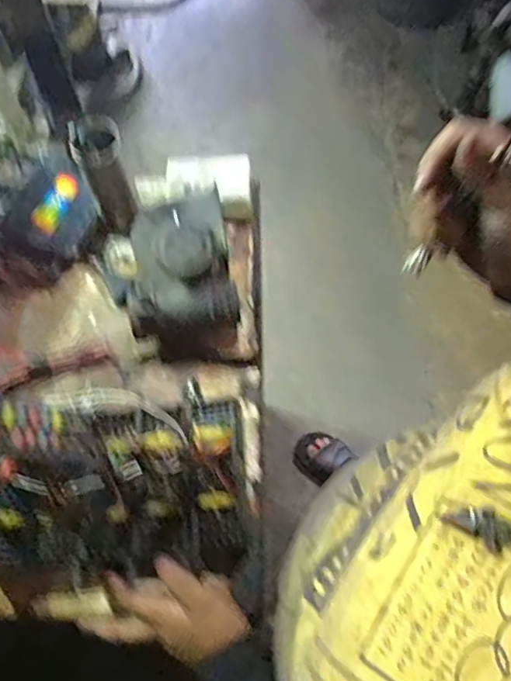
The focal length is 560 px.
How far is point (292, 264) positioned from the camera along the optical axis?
1.723 m

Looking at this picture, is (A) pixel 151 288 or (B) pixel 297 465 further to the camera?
(B) pixel 297 465

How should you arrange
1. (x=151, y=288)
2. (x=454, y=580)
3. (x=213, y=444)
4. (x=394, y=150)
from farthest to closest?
(x=394, y=150) → (x=151, y=288) → (x=213, y=444) → (x=454, y=580)

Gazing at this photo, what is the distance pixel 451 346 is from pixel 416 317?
4.71 inches

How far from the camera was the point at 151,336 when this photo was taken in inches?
23.38

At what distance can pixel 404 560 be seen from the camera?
0.891 feet

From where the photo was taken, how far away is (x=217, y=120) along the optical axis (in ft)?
6.542

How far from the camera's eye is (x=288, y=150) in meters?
1.912

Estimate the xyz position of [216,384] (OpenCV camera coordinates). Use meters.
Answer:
(-0.042, 0.047, 0.590)

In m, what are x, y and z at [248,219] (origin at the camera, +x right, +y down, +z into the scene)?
(-0.008, -0.142, 0.662)

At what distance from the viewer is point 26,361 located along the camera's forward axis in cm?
57.5

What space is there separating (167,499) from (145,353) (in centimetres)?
17.0

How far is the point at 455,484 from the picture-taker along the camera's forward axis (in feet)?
0.903

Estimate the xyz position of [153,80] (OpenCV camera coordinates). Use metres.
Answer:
(-0.367, -0.936, 2.019)

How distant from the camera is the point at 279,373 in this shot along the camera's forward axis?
1.520 m

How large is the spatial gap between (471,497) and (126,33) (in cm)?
221.3

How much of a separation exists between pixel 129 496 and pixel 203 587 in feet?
0.336

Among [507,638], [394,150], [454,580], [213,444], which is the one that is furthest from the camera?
[394,150]

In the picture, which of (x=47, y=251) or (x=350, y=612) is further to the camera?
(x=47, y=251)

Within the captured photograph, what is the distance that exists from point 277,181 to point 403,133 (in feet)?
1.401

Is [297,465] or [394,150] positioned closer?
[297,465]

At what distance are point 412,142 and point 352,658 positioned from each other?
178.4 centimetres

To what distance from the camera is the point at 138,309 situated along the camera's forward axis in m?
0.539
